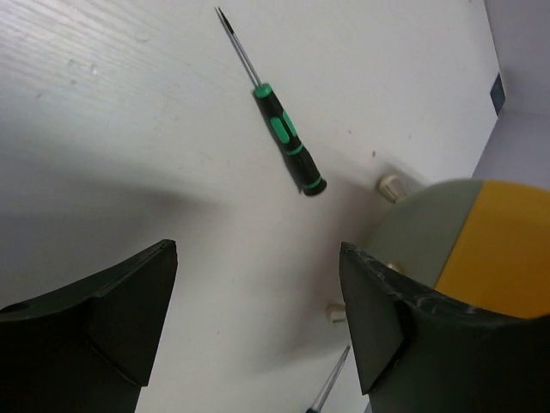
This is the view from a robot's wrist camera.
Input: Which is further off, the surface at (283, 94) or the surface at (159, 33)?
1: the surface at (283, 94)
2: the surface at (159, 33)
Output: 1
Input: Which is further off, the surface at (58, 366) or the surface at (436, 134)?
1: the surface at (436, 134)
2: the surface at (58, 366)
Output: 1
Input: Which is further off, the surface at (333, 19) or the surface at (530, 157)?
1: the surface at (530, 157)
2: the surface at (333, 19)
Output: 1
Input: Tell me how far into the scene the surface at (374, 192) sits, measured from the camera.
1: 555 mm
2: 363 mm
Output: 2
Input: I need the actual distance from the surface at (333, 19) to the surface at (58, 366), not the on-screen one.
1: 113 mm
2: 244 mm
Output: 2
